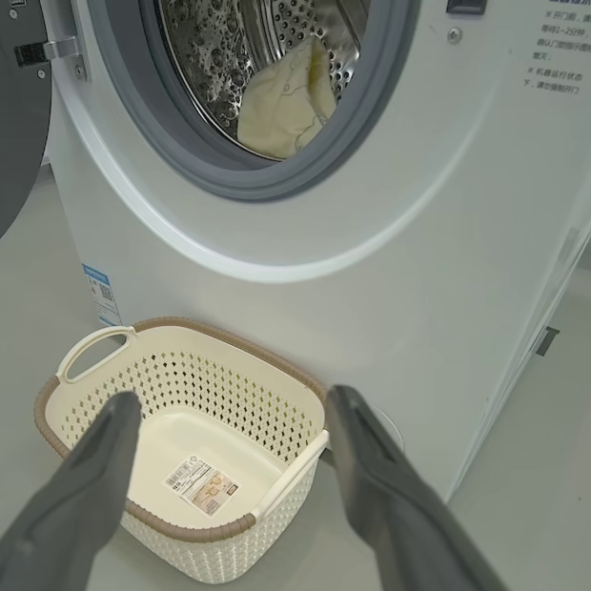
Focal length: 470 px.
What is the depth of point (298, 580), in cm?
47.0
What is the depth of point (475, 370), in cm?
37.3
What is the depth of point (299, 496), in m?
0.436
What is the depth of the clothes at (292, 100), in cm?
51.1
